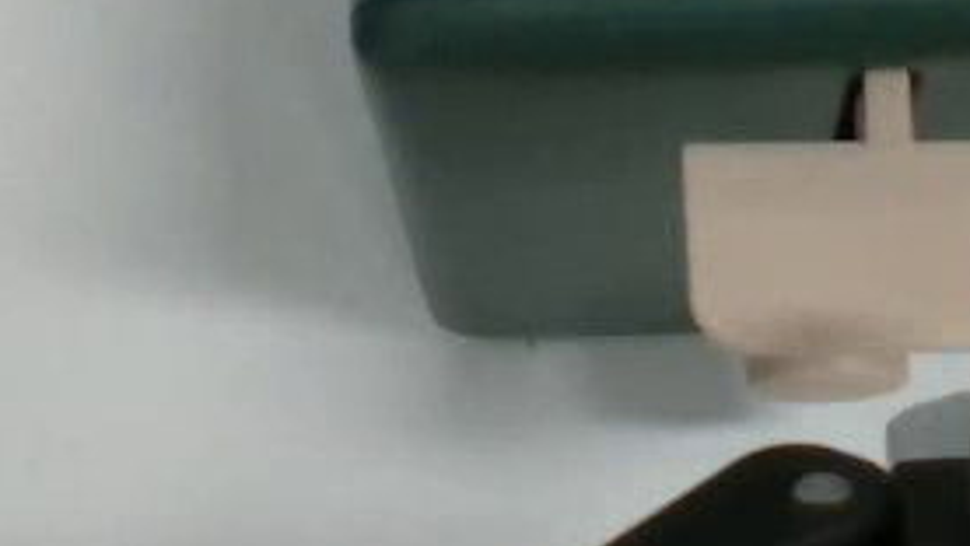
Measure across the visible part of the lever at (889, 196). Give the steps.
Actual size ≈ 3.4 cm
Edges: (880, 75), (903, 358)
Apparent size = √((903 - 880)² + (358 - 75)²) = 284 px
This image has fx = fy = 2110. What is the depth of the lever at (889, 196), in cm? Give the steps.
Depth = focal length · actual size / apparent size = 2110 · 3.4 / 284 = 25.3 cm
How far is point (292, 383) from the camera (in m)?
0.384
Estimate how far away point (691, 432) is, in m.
0.384
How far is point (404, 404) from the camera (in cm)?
38.3
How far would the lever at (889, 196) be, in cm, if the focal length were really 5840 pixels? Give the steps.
Depth = focal length · actual size / apparent size = 5840 · 3.4 / 284 = 69.9 cm
